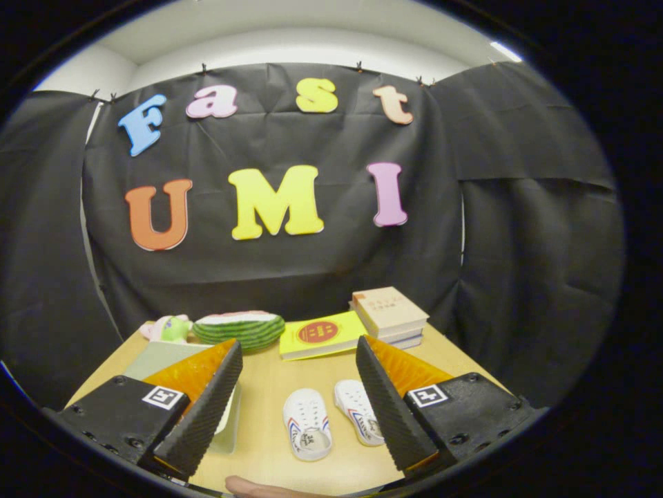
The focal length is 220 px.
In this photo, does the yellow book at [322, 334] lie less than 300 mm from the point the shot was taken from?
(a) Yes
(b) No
b
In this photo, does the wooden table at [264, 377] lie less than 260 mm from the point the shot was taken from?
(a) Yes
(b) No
b
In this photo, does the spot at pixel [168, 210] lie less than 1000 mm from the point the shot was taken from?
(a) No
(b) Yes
b
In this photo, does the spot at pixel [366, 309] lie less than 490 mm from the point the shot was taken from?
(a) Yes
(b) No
b
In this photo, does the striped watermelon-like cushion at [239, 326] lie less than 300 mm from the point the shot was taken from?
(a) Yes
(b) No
b
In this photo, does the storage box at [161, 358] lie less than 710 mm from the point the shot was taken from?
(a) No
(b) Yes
b
